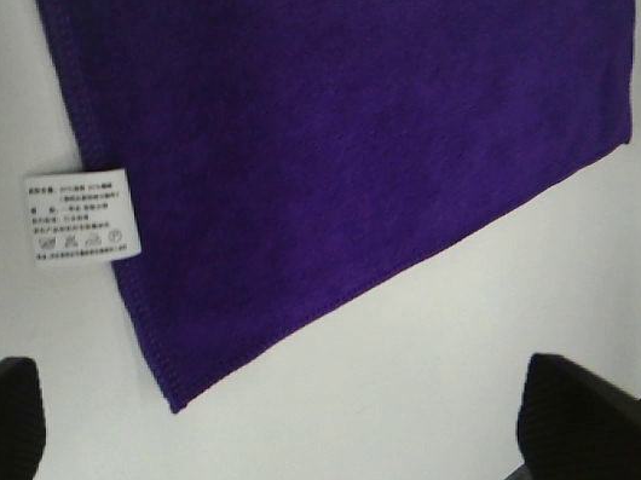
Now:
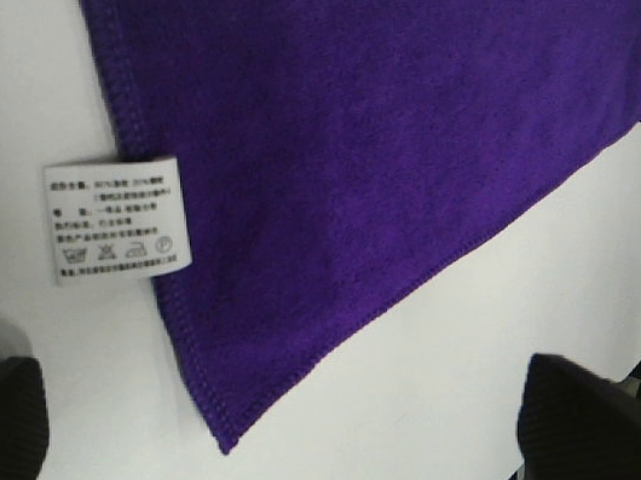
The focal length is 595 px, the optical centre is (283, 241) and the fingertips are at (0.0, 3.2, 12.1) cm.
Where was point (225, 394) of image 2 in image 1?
[177, 365]
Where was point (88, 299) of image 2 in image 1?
[60, 279]
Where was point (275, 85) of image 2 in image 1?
[216, 114]
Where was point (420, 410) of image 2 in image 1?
[382, 403]
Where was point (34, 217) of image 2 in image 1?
[16, 215]
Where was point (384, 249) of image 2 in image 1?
[331, 253]
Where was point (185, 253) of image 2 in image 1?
[133, 243]
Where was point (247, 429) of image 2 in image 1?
[196, 396]
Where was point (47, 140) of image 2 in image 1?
[26, 157]
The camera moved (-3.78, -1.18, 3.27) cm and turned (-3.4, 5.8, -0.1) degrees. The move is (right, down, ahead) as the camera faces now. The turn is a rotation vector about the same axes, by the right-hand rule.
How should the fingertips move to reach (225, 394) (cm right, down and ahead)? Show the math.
Match in image 1: (177, 365)
Lens distortion: small
With the camera's turn undone = (177, 365) rotated by (3.4, -5.8, 0.1) degrees = (115, 331)
Parallax in x = 115 - 225 = -110 px
Pixels from centre = 115 - 283 = -168 px
Depth = (focal length * move right - pixels from centre * move ahead) / parallax = (595 * (-3.78) - (-168) * 3.27) / (-110) = (-2249.1 - (-549.36)) / (-110) = -1699.74 / (-110) = 15.5 cm
Right of the camera = (x - centre x) * depth / focal length = (225 - 283) * 15.5 / 595 = -1.5 cm
Down from the camera = (y - centre y) * depth / focal length = (394 - 241) * 15.5 / 595 = 4.0 cm
From the fingertips = (right, down, depth) - fingertips = (-1.5, 4.0, 15.5) - (0.0, 3.2, 12.1) = (-1.5, 0.8, 3.4) cm
Between the fingers? no
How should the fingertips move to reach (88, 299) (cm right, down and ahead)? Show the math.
Match in image 1: (60, 279)
Lens distortion: small
With the camera's turn undone = (60, 279) rotated by (3.4, -5.8, 0.1) degrees = (-11, 244)
Parallax in x = -11 - 88 = -99 px
Pixels from centre = -11 - 283 = -294 px
Depth = (focal length * move right - pixels from centre * move ahead) / parallax = (595 * (-3.78) - (-294) * 3.27) / (-99) = (-2249.1 - (-961.38)) / (-99) = -1287.72 / (-99) = 13.0 cm
Right of the camera = (x - centre x) * depth / focal length = (88 - 283) * 13.0 / 595 = -4.3 cm
Down from the camera = (y - centre y) * depth / focal length = (299 - 241) * 13.0 / 595 = 1.3 cm
From the fingertips = (right, down, depth) - fingertips = (-4.3, 1.3, 13.0) - (0.0, 3.2, 12.1) = (-4.3, -1.9, 0.9) cm
Between the fingers? no
